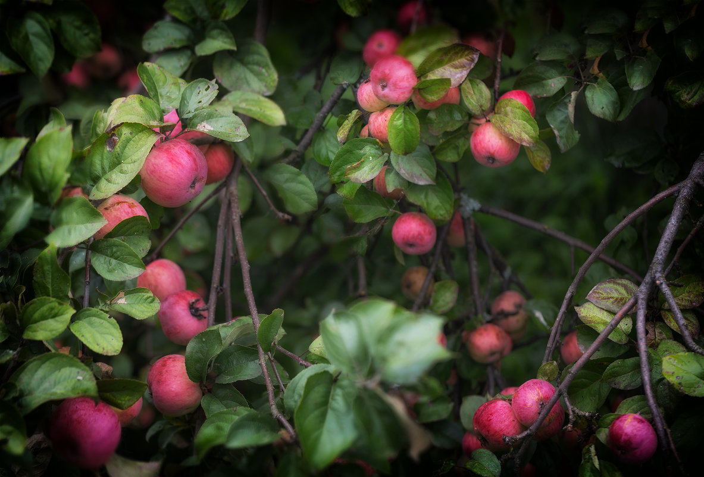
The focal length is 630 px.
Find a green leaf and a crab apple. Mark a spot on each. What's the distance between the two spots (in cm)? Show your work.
Green leaf: at (325, 418), depth ≈ 42.2 cm
Crab apple: at (84, 432), depth ≈ 48.2 cm
Difference across the image ≈ 18.8 cm
Depth difference = 48.2 - 42.2 = 6.0 cm
Straight-line distance = sqrt(difference across the image^2 + depth difference^2) = sqrt(18.8^2 + 6.0^2) = 19.7 cm
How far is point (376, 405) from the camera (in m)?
0.390
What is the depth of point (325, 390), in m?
0.440
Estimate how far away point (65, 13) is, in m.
0.676
